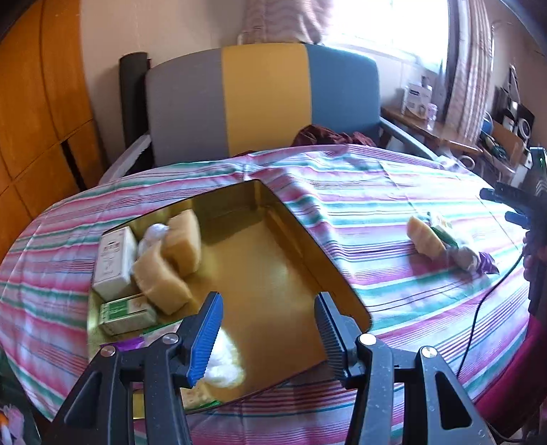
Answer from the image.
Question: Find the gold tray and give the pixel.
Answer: <273, 274>

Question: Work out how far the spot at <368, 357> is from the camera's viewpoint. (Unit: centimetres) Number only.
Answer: 6.4

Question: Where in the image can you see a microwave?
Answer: not visible

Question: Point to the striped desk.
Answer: <344, 216>

